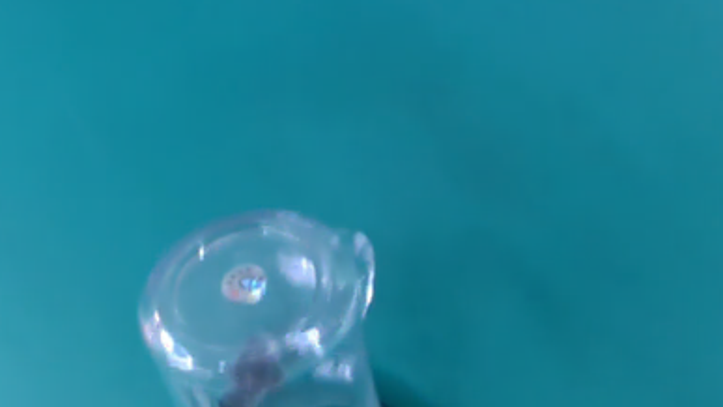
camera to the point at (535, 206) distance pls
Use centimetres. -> 41.2 cm
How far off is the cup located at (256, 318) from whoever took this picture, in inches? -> 11.1 in
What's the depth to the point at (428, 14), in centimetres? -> 42.6 cm
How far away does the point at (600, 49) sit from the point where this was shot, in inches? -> 16.3 in
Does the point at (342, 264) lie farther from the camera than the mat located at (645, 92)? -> No
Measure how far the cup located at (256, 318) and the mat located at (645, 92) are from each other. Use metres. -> 0.234 m
